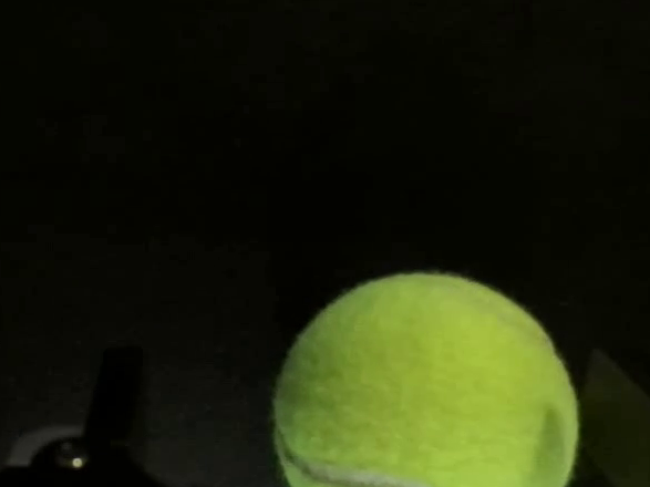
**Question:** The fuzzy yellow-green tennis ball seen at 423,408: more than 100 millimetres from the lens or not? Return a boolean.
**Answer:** True

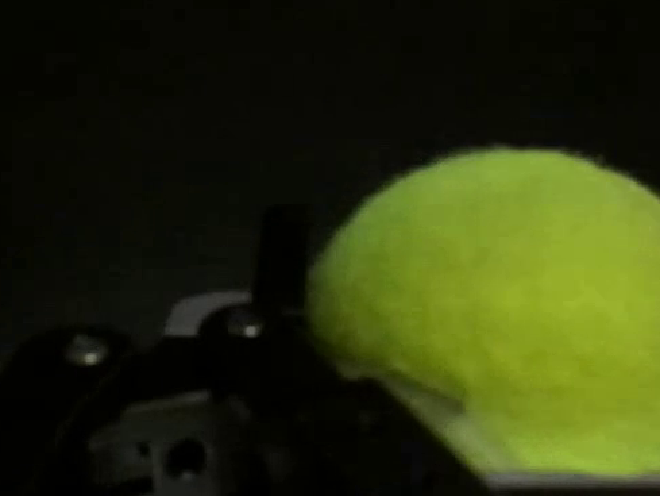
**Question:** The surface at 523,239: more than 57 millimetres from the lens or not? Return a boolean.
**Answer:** True

